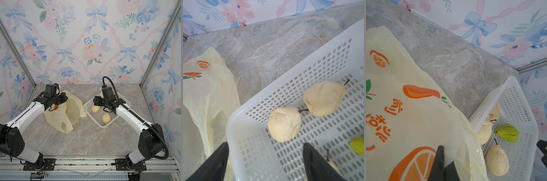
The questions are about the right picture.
camera distance: point column 428, row 67 less than the green pear at column 508, row 132? Yes or no?
Yes
In terms of depth, which comes first from the camera: point column 408, row 22 or point column 383, row 139? Reply in plain English.
For point column 408, row 22 versus point column 383, row 139, closer to the camera is point column 383, row 139.
Judging by depth only, is point column 504, row 149 nearer to the viewer than point column 523, row 11? Yes or no?
No
